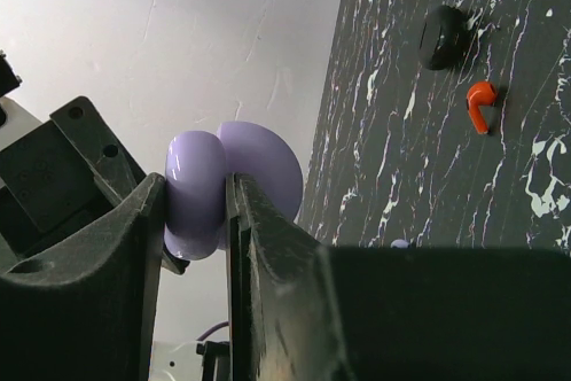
Prompt: What is the Euclidean distance between the open purple charging case near (198, 183) and the black round case near (445, 38)? Tell me briefly.
Response: I get 0.263 meters.

Prompt: To grasp the black round case near (445, 38), what opening width is needed? Tell me briefly.
Response: Maybe 0.035 meters.

Prompt: Estimate how far from the lens the open purple charging case near (198, 183) is. Tell me briefly.
Response: Roughly 0.140 meters.

